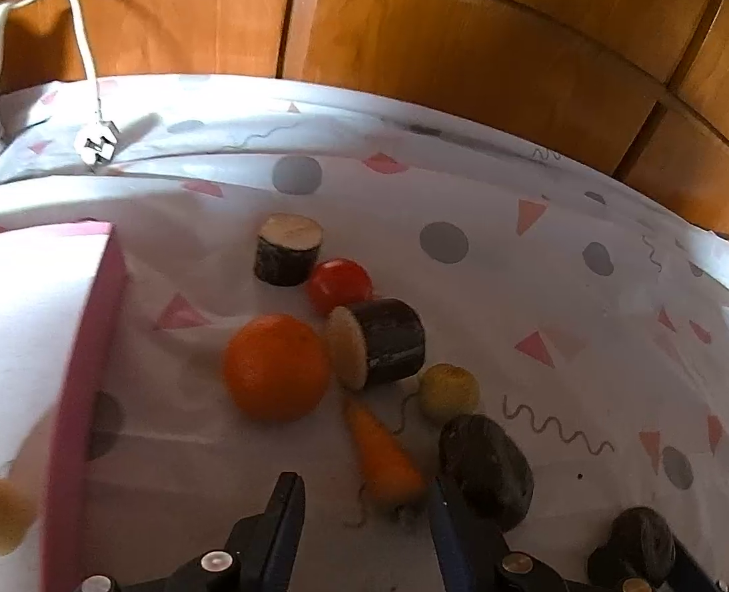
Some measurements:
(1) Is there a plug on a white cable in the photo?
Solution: Yes, there is a plug on a white cable.
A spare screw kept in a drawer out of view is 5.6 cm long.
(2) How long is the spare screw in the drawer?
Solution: 5.6 cm
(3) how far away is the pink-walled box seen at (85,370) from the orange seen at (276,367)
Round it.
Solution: Around 8 centimetres
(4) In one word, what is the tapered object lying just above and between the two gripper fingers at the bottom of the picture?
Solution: Carrot
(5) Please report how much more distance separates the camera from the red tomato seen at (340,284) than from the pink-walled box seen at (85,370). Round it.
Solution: Around 6 centimetres
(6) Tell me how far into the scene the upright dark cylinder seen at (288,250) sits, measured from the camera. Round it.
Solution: Around 19 centimetres
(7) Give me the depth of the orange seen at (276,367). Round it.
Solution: Around 13 centimetres
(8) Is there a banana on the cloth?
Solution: No, there is no banana on the cloth.
